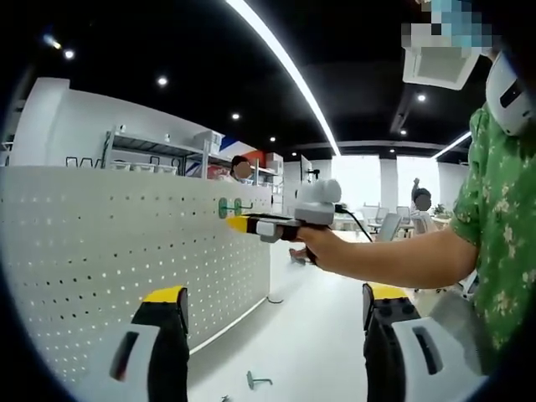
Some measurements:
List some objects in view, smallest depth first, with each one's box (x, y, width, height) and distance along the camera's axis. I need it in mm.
- grey office chair: [376, 214, 25, 28]; 946 mm
- grey metal shelf: [102, 131, 175, 53]; 1748 mm
- grey office chair: [396, 206, 15, 18]; 3850 mm
- grey office chair: [368, 207, 21, 26]; 4434 mm

